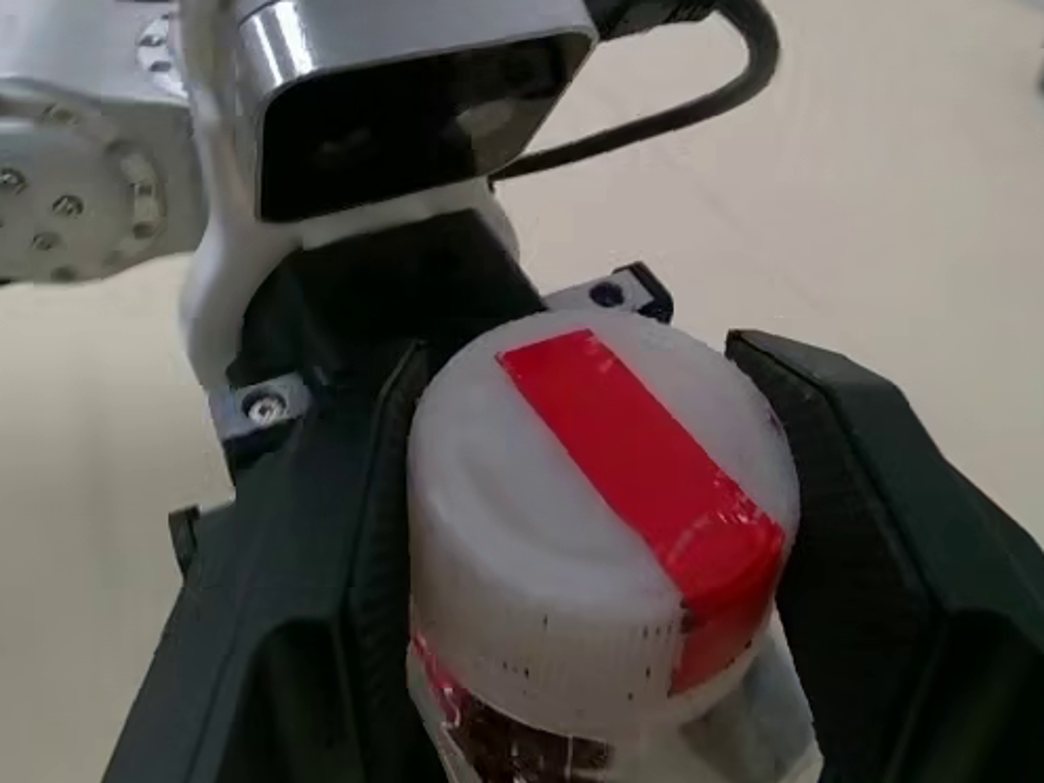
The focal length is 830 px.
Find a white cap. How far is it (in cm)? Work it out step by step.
Position in the image: (588, 504)
Opposite edges: (604, 312), (604, 739)
Size in pixels = 739 - 312 = 427 px
Physical size ~ 4.2 cm
Depth = focal length * physical size / size in pixels = 830 * 4.2 / 427 = 8.2 cm
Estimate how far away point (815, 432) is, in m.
0.08
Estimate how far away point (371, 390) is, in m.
0.08
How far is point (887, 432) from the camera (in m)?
0.07
